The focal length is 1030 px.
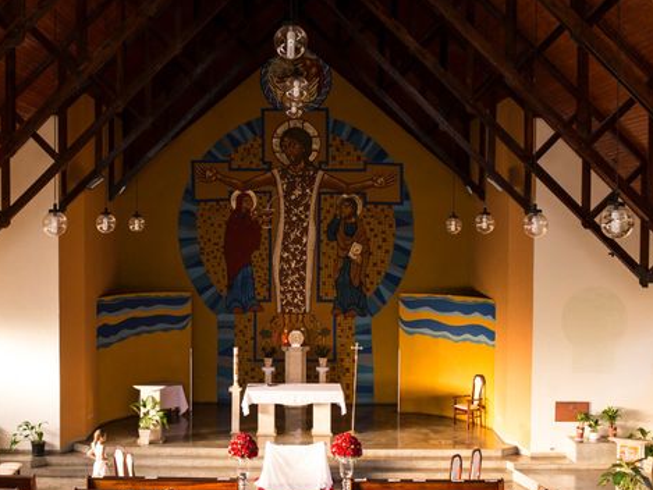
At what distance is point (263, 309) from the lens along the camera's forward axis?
21709mm

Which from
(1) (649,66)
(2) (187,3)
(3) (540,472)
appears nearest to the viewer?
(1) (649,66)

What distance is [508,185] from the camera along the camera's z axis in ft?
50.9

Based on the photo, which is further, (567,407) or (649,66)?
(567,407)

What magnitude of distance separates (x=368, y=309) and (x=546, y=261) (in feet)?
17.5

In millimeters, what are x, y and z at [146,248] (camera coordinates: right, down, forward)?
(-3753, 72, 21487)

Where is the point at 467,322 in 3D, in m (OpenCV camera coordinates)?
(2.70, 1.49, 20.03)

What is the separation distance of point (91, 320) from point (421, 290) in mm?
7045

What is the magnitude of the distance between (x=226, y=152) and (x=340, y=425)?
6.15m

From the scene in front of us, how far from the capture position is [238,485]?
1378 cm

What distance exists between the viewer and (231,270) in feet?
71.1

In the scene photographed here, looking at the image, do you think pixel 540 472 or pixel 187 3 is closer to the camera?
pixel 540 472

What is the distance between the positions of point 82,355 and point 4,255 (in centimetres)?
223

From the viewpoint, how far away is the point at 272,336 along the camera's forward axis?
21.7m

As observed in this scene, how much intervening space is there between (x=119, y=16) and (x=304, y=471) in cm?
765

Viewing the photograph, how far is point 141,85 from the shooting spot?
14.0 metres

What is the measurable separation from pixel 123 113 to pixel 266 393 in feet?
19.7

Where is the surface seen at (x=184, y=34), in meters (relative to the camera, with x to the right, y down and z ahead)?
(-1.98, -2.94, 14.40)

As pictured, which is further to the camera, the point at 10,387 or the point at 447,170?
the point at 447,170

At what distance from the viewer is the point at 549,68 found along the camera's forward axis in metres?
14.0

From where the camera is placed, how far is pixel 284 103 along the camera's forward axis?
1068 centimetres

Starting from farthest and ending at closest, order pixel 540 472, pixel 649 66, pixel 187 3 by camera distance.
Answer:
pixel 187 3, pixel 540 472, pixel 649 66

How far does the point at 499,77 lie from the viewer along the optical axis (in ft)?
50.9
